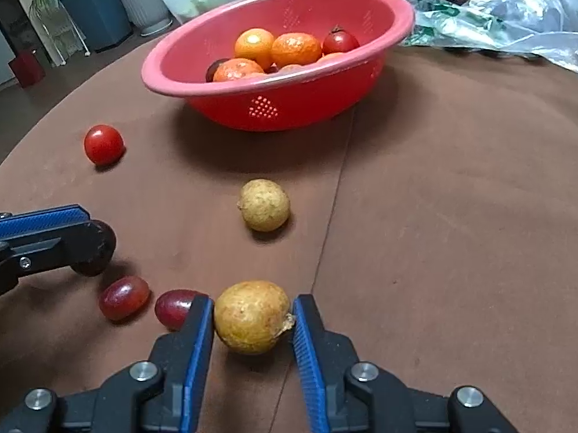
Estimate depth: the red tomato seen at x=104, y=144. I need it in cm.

25.2cm or so.

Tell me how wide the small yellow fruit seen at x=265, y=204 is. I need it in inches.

I'd put it at 0.9in.

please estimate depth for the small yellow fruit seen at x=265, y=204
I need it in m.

Approximately 0.166m.

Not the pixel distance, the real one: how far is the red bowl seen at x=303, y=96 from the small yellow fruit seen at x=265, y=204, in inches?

Best guess: 2.6in.

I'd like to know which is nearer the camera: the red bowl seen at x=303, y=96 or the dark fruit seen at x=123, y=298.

The dark fruit, I think.

